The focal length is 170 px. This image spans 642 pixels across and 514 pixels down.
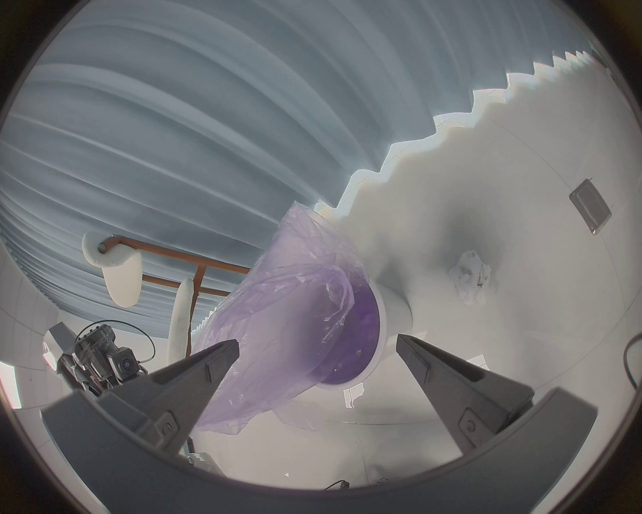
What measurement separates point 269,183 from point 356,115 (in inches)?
14.55

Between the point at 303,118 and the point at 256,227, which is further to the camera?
the point at 256,227

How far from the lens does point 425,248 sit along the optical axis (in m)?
0.41

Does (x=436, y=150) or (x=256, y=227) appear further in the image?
(x=256, y=227)

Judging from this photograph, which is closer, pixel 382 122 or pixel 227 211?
pixel 382 122

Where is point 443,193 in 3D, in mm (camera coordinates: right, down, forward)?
(346, -180, 403)

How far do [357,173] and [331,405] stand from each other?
0.83m

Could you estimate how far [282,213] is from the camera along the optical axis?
661 mm

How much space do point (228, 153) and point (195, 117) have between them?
0.581 ft

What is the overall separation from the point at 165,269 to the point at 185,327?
694 millimetres

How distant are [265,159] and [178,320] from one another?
0.51m

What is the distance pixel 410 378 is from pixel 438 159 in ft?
2.06

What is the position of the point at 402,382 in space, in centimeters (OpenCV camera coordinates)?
(20.9, 31.2, 35.3)

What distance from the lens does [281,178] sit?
0.59m

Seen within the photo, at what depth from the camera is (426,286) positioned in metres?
0.39

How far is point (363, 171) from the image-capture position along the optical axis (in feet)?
1.99

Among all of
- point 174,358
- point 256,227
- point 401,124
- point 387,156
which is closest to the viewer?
point 174,358

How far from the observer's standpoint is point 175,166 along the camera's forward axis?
387 mm

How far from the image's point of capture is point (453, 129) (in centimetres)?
39.8

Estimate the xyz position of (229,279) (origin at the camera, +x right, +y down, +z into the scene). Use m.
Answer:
(-0.526, 0.120, 0.937)

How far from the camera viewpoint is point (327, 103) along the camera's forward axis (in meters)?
0.34

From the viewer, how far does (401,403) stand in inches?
13.12

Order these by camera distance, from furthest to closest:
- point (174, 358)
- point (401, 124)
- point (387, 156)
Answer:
point (387, 156) > point (401, 124) > point (174, 358)
